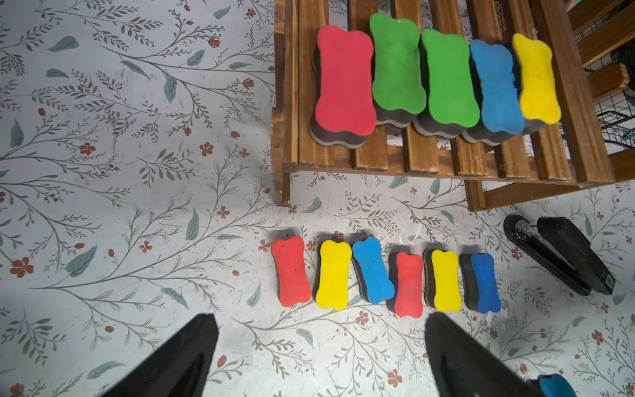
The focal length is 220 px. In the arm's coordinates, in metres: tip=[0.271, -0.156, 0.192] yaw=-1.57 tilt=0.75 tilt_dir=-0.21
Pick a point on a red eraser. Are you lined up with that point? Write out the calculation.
Red eraser: pixel (287, 250)
Going straight down, the gripper lands at: (290, 285)
Offset right in the image: about -0.003 m
Offset up in the image: about 0.036 m
Image right, in the arm's axes = (cos(yaw), sin(yaw)) = (cos(-1.57), sin(-1.57)) = (0.001, -1.000)
Image up, in the arm's axes = (-sin(yaw), cos(yaw)) = (1.000, 0.001)
Move = offset right * image right + offset up * image up = -0.003 * (0.001, -1.000) + 0.036 * (1.000, 0.001) = (0.036, 0.003) m
Goal = tip + move = (0.271, -0.156) + (0.036, 0.003) = (0.307, -0.153) m
Distance to move = sqrt(0.036^2 + 0.003^2) = 0.036 m
Lined up (within 0.02 m)? 0.036 >= 0.02, so no
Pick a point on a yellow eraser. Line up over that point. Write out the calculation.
Yellow eraser: pixel (336, 252)
Going straight down, the gripper lands at: (290, 285)
Offset right in the image: about 0.054 m
Offset up in the image: about 0.033 m
Image right, in the arm's axes = (cos(yaw), sin(yaw)) = (cos(-1.57), sin(-1.57)) = (0.001, -1.000)
Image up, in the arm's axes = (-sin(yaw), cos(yaw)) = (1.000, 0.001)
Move = offset right * image right + offset up * image up = 0.054 * (0.001, -1.000) + 0.033 * (1.000, 0.001) = (0.033, -0.054) m
Goal = tip + move = (0.271, -0.156) + (0.033, -0.054) = (0.304, -0.210) m
Distance to move = sqrt(0.033^2 + (-0.054)^2) = 0.063 m
Lined up to begin with (within 0.02 m)? 0.063 >= 0.02, so no
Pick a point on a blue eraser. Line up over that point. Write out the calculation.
Blue eraser: pixel (367, 250)
Going straight down, the gripper lands at: (290, 285)
Offset right in the image: about 0.093 m
Offset up in the image: about 0.036 m
Image right, in the arm's axes = (cos(yaw), sin(yaw)) = (cos(-1.57), sin(-1.57)) = (0.001, -1.000)
Image up, in the arm's axes = (-sin(yaw), cos(yaw)) = (1.000, 0.001)
Move = offset right * image right + offset up * image up = 0.093 * (0.001, -1.000) + 0.036 * (1.000, 0.001) = (0.036, -0.093) m
Goal = tip + move = (0.271, -0.156) + (0.036, -0.093) = (0.307, -0.249) m
Distance to move = sqrt(0.036^2 + (-0.093)^2) = 0.100 m
Lined up to begin with (within 0.02 m)? 0.100 >= 0.02, so no
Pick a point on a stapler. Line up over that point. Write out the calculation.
Stapler: pixel (574, 263)
Going straight down, the gripper lands at: (290, 285)
Offset right in the image: about 0.386 m
Offset up in the image: about 0.020 m
Image right, in the arm's axes = (cos(yaw), sin(yaw)) = (cos(-1.57), sin(-1.57)) = (0.001, -1.000)
Image up, in the arm's axes = (-sin(yaw), cos(yaw)) = (1.000, 0.001)
Move = offset right * image right + offset up * image up = 0.386 * (0.001, -1.000) + 0.020 * (1.000, 0.001) = (0.020, -0.386) m
Goal = tip + move = (0.271, -0.156) + (0.020, -0.386) = (0.291, -0.542) m
Distance to move = sqrt(0.020^2 + (-0.386)^2) = 0.387 m
Lined up to begin with (within 0.02 m)? 0.387 >= 0.02, so no
